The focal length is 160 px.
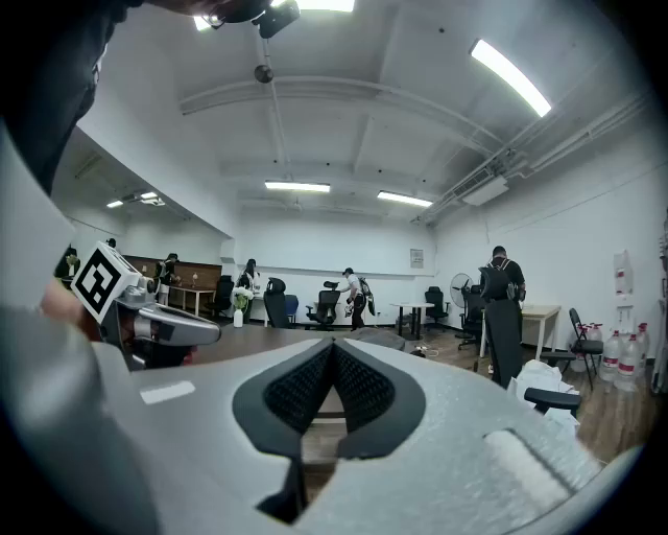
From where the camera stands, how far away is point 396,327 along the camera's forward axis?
3.63 meters

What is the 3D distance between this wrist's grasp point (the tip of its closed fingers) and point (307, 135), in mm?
2951

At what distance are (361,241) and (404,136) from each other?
251.2 centimetres

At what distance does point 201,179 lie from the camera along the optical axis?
2148 millimetres

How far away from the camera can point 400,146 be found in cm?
220.1

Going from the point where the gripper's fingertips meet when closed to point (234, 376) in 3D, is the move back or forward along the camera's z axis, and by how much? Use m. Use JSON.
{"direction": "back", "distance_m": 0.056}

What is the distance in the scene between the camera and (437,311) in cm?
350.2

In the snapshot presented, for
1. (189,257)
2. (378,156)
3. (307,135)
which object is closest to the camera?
(307,135)

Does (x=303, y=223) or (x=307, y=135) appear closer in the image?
(x=307, y=135)

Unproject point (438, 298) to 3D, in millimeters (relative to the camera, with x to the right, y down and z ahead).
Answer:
(2723, 949, 3608)

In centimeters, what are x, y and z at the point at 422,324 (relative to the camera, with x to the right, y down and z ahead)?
(228.5, 162.4, 362.5)

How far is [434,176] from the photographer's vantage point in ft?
8.87

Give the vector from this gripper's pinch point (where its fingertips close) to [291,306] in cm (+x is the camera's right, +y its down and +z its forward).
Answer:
(-96.4, 97.5, 336.8)

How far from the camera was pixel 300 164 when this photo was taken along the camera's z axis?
2.80 m

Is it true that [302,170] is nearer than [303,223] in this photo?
Yes

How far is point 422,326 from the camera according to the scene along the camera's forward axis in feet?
11.70

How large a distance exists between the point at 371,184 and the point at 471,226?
246.2 centimetres

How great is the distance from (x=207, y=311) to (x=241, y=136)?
158.29 inches

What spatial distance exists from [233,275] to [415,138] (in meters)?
4.81

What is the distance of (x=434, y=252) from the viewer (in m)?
4.09

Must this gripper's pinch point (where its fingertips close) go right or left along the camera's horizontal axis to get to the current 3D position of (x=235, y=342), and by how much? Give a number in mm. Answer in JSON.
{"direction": "left", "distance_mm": 504}

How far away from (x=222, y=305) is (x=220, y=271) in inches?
37.46

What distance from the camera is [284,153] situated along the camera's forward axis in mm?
2422

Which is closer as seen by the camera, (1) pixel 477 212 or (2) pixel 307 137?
(2) pixel 307 137

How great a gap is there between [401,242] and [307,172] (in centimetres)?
291.7

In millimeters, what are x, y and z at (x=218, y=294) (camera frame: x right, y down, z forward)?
(-2820, 790, 3317)

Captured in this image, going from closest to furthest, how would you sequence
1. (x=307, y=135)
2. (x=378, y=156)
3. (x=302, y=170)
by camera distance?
(x=307, y=135) < (x=378, y=156) < (x=302, y=170)
